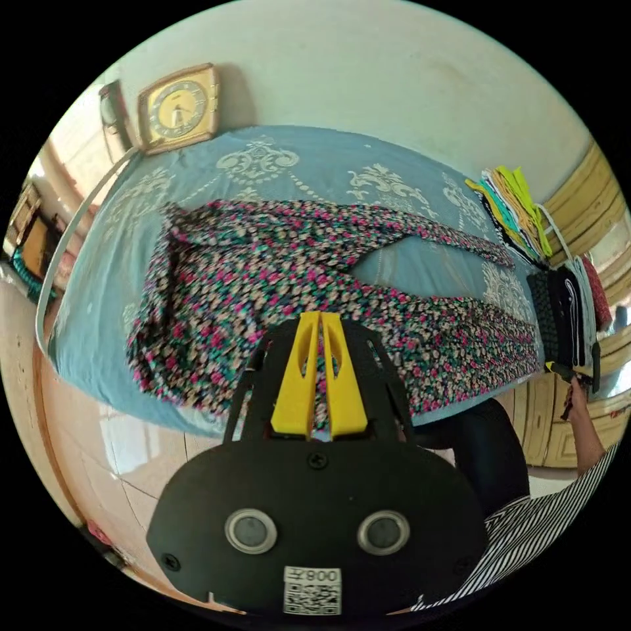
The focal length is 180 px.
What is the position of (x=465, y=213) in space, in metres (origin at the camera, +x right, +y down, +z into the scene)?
(0.757, -0.556, 0.671)

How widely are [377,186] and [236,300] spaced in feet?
2.192

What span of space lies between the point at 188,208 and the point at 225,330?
471mm

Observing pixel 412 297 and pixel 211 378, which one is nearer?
pixel 211 378

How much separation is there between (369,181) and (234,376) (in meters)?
0.801

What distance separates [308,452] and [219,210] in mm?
623

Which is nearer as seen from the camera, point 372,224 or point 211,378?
point 211,378

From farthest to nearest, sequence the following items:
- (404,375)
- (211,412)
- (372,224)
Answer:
1. (372,224)
2. (404,375)
3. (211,412)

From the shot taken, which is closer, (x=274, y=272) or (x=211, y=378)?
(x=211, y=378)

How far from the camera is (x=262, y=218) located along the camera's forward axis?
0.462 meters

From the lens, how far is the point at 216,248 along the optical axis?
1.379 feet

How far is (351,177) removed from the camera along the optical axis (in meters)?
0.583

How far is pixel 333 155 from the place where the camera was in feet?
2.014

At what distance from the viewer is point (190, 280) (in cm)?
38.3

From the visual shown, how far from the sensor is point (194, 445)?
33.50 inches

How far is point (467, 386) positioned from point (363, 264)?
45.7cm

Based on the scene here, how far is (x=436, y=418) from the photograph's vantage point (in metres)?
0.377

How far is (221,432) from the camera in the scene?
314mm

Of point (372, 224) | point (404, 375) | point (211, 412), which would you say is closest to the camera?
point (211, 412)

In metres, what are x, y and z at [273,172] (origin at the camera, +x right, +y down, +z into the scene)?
(-0.165, -0.549, 0.539)

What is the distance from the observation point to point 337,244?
460 millimetres

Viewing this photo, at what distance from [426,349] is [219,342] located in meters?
0.484

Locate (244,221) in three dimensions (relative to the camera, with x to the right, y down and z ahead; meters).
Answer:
(-0.209, -0.285, 0.457)
